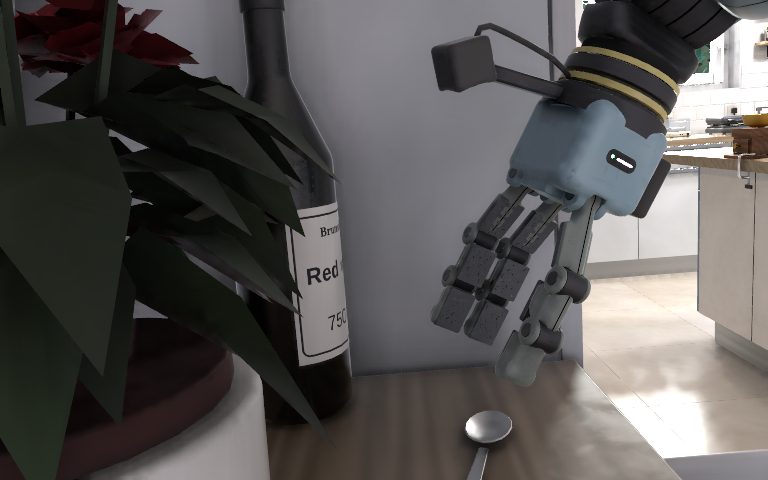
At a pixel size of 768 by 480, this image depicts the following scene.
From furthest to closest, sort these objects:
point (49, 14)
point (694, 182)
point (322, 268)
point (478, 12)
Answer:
point (694, 182) > point (478, 12) > point (322, 268) > point (49, 14)

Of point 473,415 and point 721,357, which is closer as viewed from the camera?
point 473,415

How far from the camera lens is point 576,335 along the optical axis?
504mm

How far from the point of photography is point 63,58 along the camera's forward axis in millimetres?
255

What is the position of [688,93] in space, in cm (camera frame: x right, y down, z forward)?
(219.3, -105.5, 456.1)

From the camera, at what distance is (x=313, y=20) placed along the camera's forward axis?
18.01 inches

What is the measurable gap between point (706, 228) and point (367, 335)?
2.778 m

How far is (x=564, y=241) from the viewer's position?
33.0cm

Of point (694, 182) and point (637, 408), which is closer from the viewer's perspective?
point (637, 408)

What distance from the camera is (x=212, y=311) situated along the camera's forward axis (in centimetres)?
18.9

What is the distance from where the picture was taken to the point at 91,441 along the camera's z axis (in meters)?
0.176

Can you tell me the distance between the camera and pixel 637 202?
337 mm

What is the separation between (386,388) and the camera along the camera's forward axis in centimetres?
47.2

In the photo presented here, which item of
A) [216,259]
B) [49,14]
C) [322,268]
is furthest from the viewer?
[322,268]

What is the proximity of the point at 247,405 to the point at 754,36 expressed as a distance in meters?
5.282

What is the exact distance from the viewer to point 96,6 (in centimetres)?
27.0

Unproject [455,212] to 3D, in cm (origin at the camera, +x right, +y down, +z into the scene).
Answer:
(5.5, -2.1, 48.3)

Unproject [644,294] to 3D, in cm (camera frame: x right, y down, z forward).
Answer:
(156.4, 32.7, 380.2)

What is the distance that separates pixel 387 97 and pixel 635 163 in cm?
20.0

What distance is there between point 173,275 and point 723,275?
2.980m

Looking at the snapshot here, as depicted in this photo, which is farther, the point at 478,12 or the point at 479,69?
the point at 478,12

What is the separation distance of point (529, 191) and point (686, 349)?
2870 millimetres

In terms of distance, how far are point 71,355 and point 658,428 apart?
236.5 centimetres
